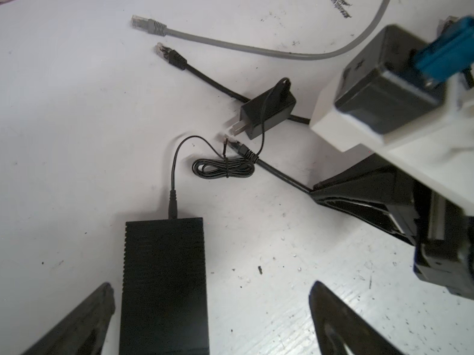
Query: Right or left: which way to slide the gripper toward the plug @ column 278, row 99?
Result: right
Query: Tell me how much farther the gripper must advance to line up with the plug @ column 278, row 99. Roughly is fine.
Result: 6 inches
